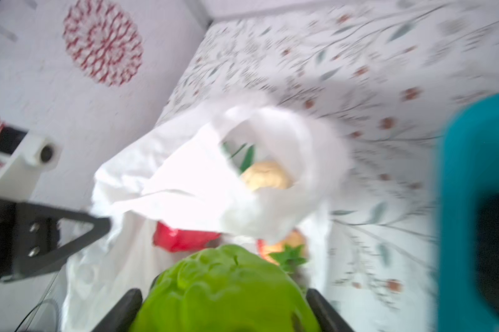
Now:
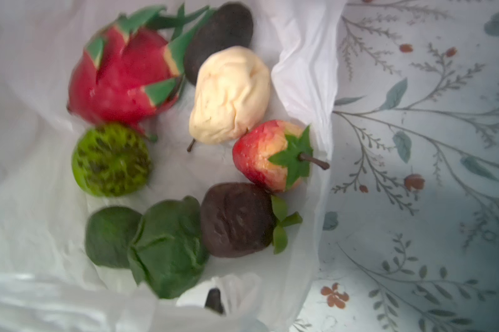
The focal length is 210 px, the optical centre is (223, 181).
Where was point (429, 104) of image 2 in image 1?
[401, 225]
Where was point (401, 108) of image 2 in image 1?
[381, 224]
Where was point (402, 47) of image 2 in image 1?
[380, 175]
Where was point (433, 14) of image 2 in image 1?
[402, 152]
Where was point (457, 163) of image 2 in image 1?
[423, 274]
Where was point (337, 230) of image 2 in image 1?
hidden
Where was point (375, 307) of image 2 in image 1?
out of view
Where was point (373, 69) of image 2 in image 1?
[360, 190]
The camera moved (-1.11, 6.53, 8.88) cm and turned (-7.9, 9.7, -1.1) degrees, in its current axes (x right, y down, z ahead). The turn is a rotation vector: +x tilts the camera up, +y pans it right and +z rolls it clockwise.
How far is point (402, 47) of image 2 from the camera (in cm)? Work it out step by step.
Match in image 1: (380, 175)
Lens distortion: small, but non-square pixels can throw off triangulation
Depth by eye ≈ 17.2 cm
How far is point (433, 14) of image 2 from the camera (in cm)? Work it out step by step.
Match in image 1: (402, 152)
Lens distortion: small, but non-square pixels can throw off triangulation
Depth by eye ≈ 16.8 cm
